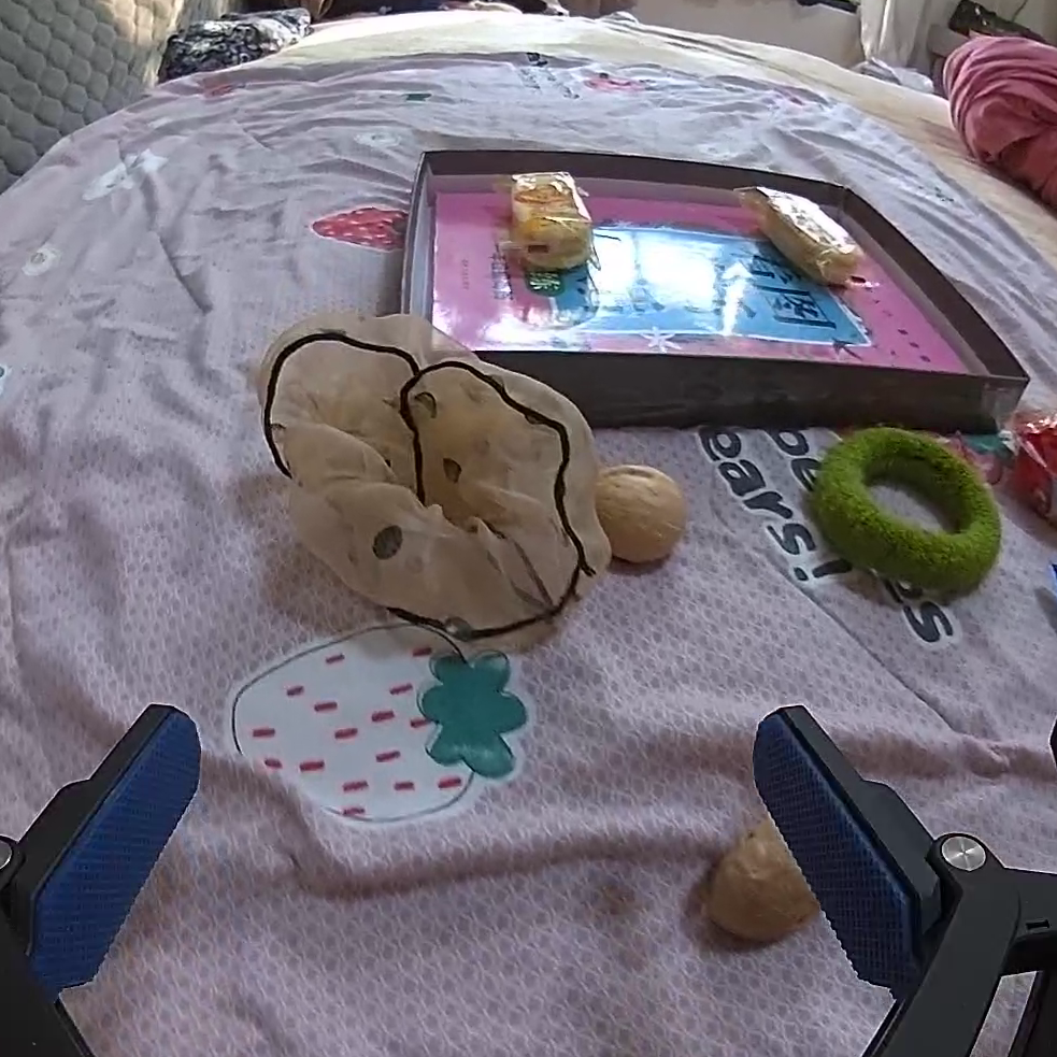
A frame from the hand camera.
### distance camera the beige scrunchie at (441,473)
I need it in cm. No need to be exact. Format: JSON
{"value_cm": 19}

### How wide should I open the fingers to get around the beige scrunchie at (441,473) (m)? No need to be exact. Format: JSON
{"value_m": 0.07}

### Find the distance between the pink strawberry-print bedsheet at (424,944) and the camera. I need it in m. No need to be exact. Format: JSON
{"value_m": 0.12}

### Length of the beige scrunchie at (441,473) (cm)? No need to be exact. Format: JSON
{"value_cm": 11}

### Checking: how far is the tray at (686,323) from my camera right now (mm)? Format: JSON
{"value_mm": 296}

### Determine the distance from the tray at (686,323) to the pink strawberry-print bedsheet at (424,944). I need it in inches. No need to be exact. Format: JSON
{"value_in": 11}

